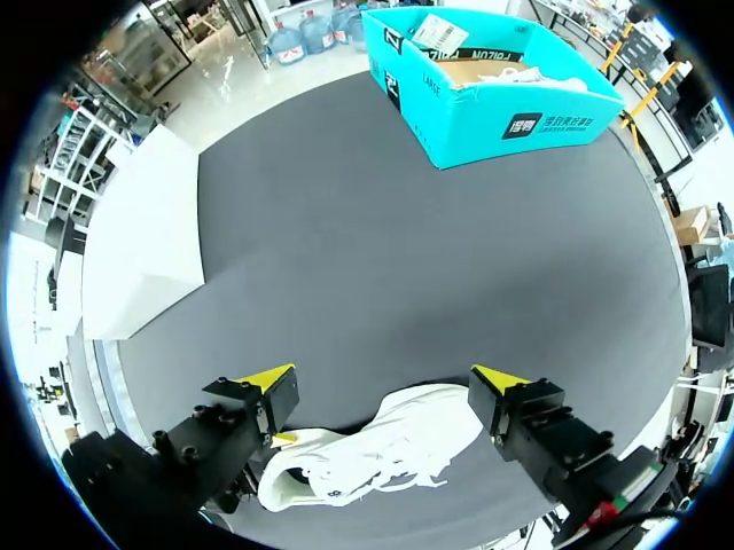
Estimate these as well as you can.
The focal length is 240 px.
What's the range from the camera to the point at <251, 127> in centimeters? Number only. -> 35.1
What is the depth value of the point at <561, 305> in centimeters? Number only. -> 27.6
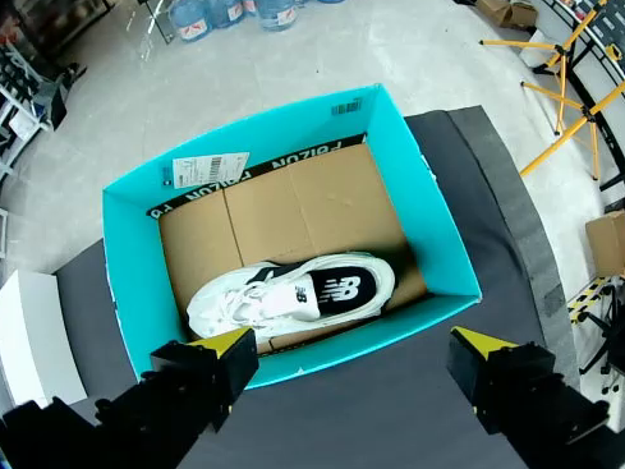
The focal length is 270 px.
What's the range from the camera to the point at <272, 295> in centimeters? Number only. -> 30.7
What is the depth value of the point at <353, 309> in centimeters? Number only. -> 30.7
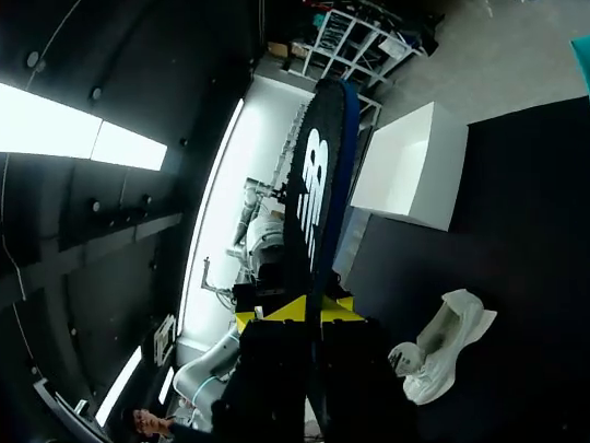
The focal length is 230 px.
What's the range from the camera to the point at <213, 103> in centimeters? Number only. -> 429.5
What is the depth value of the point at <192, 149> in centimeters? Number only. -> 443.6
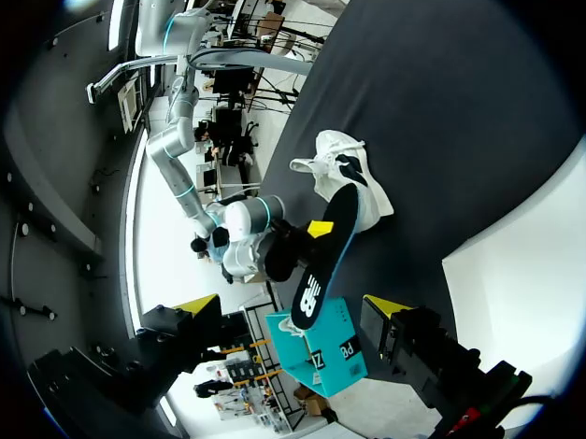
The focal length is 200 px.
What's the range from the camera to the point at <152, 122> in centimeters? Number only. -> 393.6
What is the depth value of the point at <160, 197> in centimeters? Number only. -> 329.8
